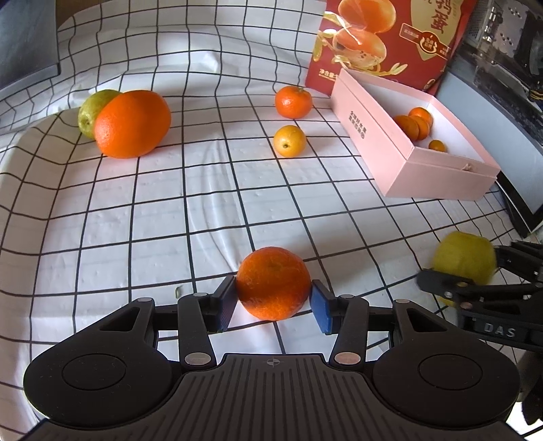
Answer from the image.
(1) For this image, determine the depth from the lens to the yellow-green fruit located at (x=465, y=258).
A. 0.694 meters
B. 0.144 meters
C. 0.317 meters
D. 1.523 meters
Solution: B
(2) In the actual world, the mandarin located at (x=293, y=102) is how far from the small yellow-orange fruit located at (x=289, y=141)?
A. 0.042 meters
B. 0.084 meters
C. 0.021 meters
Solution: B
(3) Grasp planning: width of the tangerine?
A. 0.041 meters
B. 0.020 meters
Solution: A
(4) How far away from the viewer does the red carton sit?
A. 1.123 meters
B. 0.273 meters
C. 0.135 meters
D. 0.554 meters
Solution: B
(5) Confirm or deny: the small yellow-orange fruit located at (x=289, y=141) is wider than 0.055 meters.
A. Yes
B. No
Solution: B
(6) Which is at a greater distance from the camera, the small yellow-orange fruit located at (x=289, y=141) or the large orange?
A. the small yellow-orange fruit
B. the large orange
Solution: A
